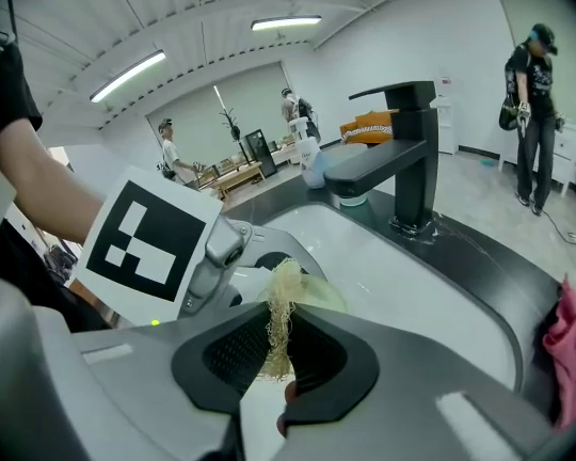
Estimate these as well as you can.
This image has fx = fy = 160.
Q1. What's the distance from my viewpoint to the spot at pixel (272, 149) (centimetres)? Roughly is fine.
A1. about 359 centimetres

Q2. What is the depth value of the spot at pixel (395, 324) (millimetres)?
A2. about 135 millimetres

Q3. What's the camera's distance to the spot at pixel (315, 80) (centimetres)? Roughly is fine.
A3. about 317 centimetres

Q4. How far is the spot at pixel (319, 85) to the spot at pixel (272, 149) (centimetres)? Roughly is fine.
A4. about 216 centimetres

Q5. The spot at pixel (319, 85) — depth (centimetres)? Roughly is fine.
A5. about 324 centimetres

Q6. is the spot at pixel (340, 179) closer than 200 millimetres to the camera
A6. yep

